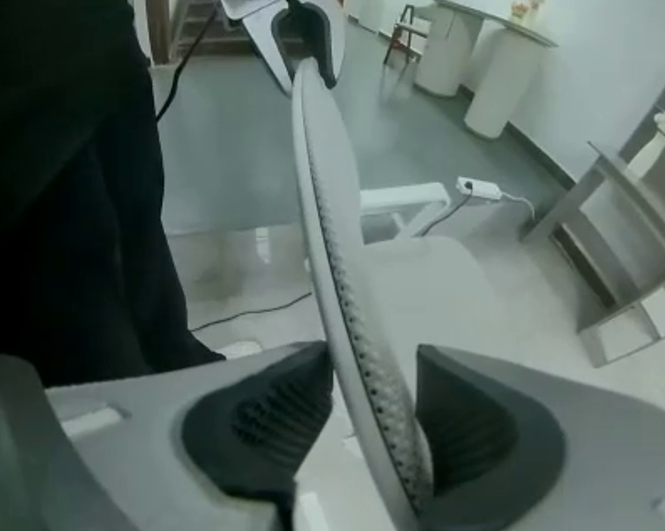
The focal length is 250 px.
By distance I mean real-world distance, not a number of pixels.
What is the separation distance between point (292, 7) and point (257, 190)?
82.3 centimetres

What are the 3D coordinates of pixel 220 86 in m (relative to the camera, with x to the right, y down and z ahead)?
(-0.841, -1.212, 1.464)

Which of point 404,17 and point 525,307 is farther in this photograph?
point 404,17

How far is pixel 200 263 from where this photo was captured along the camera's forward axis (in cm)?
108.9

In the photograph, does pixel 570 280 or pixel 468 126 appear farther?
pixel 468 126

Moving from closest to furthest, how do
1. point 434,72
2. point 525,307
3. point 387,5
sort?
point 525,307, point 434,72, point 387,5

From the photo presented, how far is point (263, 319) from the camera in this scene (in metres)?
1.015

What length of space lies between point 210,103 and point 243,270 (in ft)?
3.620

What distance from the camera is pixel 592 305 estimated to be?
1.109 metres

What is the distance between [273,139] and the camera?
3.788ft

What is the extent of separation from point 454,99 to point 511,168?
103.7 cm

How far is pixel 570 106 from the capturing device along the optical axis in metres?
0.993

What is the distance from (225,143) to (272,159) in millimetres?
285

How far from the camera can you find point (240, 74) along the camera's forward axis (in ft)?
5.200

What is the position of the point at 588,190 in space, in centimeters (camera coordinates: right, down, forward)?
(144.1, -37.2, 94.8)

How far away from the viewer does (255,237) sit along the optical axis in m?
1.146

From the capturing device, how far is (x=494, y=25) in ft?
4.044

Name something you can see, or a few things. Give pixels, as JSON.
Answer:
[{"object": "backrest", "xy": [332, 247]}]
